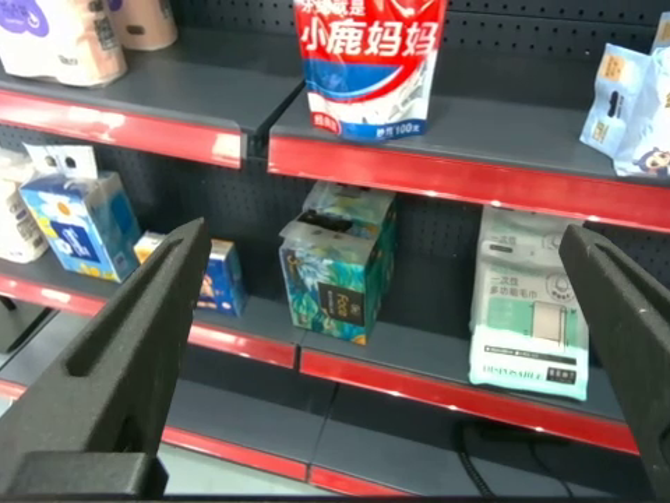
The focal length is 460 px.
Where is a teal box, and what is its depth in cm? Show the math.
Position in the image: (80, 207)
Endpoints: (67, 178), (107, 278)
Span in pixels = sqrt((107 - 67)**2 + (278 - 178)**2) = 108 px
Physical span ~ 18.1 cm
Depth = focal length * physical span / span in pixels = 460 * 18.1 / 108 = 77.1 cm
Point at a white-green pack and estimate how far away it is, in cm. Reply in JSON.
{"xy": [529, 326], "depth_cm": 71.0}
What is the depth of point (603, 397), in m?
0.703
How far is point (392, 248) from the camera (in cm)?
81.6
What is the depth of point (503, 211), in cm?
79.2
